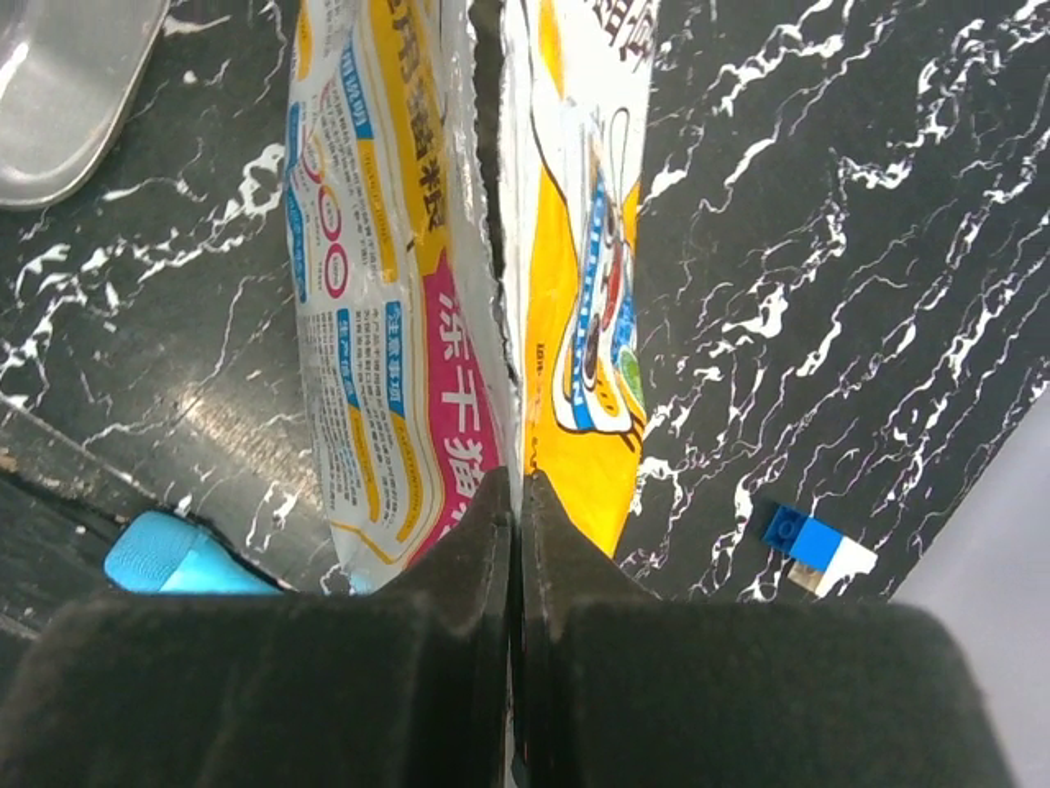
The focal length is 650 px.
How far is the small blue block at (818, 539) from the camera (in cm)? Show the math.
Actual span ≈ 3.1 cm
Edges: (806, 563), (826, 526)
Span in the image = sqrt((826 - 806)^2 + (563 - 526)^2) = 42 px
Depth = focal length * actual span / span in the image = 650 * 3.1 / 42 = 48.0 cm
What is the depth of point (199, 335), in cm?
36.4
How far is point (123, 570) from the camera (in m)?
0.34
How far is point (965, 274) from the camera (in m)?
0.52
